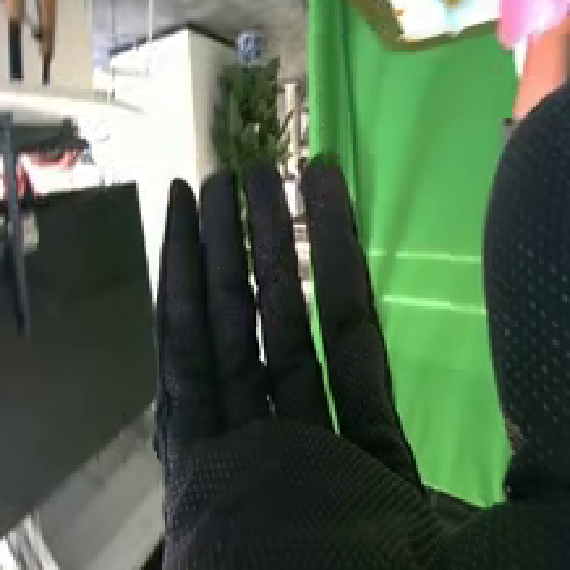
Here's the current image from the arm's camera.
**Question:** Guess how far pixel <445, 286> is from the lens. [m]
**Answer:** Looks like 1.167 m.

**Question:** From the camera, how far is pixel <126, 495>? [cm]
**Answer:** Roughly 247.6 cm from the viewpoint.

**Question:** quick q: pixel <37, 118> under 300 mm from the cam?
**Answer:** no

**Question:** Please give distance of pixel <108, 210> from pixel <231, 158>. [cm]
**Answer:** About 222.9 cm, straight-line.

